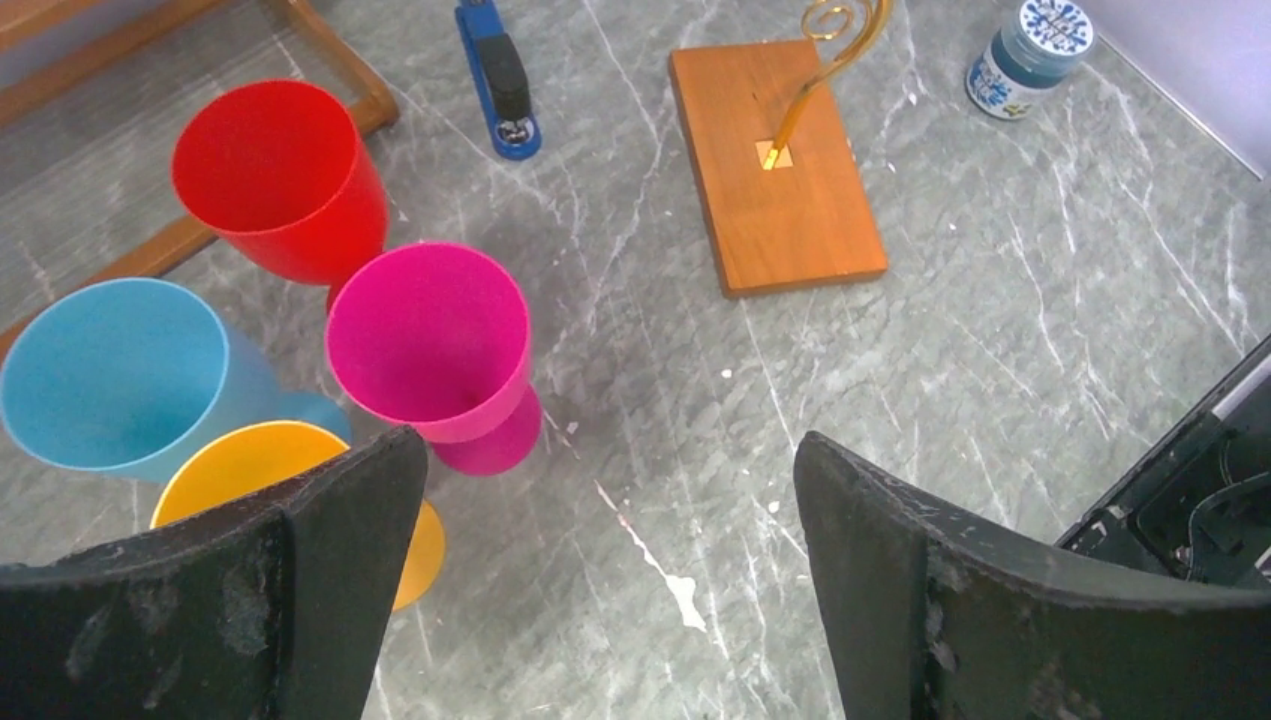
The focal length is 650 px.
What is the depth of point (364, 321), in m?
0.29
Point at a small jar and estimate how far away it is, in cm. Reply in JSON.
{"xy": [1043, 41], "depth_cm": 48.0}
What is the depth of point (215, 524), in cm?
8.9
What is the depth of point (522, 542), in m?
0.41
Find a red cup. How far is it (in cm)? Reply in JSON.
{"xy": [276, 179], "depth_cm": 34.5}
